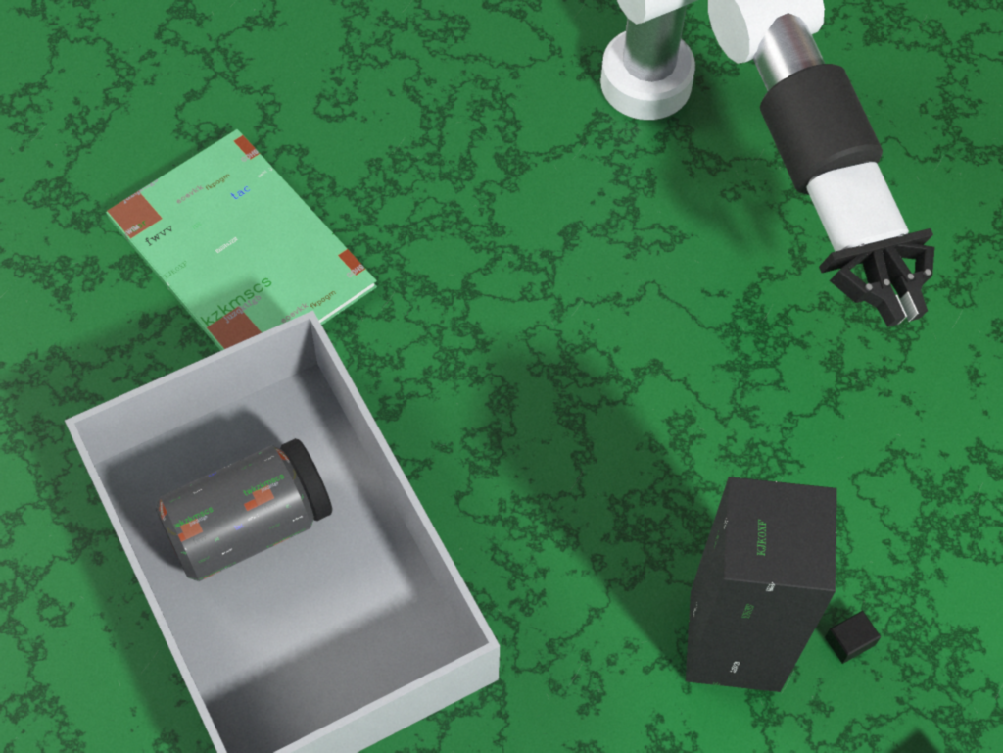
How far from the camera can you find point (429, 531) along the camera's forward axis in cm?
117.5

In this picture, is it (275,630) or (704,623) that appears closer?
(704,623)

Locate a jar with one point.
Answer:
(243, 509)

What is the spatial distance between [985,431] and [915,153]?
267 millimetres

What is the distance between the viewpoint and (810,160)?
47.35 inches

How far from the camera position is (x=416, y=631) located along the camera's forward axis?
47.85 inches

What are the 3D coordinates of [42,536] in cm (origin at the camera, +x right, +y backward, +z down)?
(-34.6, -124.9, 12.1)

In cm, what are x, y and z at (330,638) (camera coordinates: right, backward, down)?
(-12.5, -121.2, 19.2)

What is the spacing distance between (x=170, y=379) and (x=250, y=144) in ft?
0.886

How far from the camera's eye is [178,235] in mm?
1364

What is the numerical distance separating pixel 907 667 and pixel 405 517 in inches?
15.18

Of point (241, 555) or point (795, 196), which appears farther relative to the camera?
point (795, 196)

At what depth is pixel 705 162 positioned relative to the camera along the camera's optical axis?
1419 millimetres

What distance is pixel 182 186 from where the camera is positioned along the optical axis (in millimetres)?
1387

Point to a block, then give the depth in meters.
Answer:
(852, 636), 1.199 meters

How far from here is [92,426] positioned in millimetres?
1227

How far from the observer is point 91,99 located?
56.68 inches

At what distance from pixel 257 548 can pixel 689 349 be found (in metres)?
0.382

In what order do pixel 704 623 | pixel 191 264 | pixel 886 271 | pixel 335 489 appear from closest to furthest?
pixel 704 623, pixel 886 271, pixel 335 489, pixel 191 264
